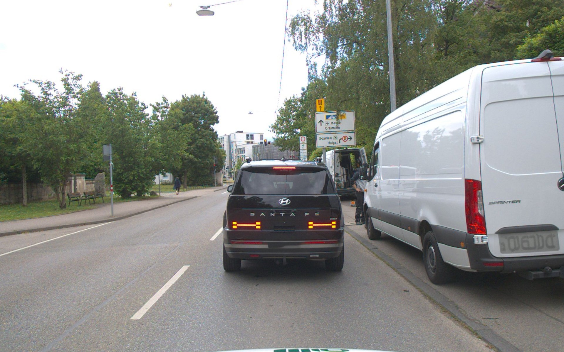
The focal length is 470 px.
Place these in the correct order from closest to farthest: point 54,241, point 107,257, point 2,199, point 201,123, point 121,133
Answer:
point 107,257 < point 54,241 < point 2,199 < point 121,133 < point 201,123

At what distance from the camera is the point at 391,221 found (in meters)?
8.80

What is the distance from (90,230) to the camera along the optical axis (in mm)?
15625

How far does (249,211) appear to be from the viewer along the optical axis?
6585 mm

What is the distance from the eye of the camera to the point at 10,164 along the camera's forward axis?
25.2 metres

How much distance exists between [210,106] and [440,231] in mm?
57923

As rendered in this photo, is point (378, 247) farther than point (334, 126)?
No

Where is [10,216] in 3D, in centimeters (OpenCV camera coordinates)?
(-1214, 180, 2083)

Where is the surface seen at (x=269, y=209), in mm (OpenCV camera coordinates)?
(-238, 488, 6594)

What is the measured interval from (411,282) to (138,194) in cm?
3316

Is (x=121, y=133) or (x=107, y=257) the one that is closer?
(x=107, y=257)

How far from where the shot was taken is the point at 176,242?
10.9 metres

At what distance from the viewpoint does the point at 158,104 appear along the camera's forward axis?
118ft

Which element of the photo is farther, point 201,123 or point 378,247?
point 201,123

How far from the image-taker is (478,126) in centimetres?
509

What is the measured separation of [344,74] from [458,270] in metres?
17.8

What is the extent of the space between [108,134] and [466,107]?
32.3 m

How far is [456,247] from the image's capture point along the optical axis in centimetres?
573

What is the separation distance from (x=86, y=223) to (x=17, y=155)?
9515 mm

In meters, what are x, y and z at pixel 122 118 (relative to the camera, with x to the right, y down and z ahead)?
(-11.03, -3.54, 31.83)

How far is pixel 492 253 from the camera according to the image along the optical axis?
16.4 feet

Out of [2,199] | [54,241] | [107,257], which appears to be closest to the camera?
[107,257]

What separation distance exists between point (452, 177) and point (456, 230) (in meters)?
0.62
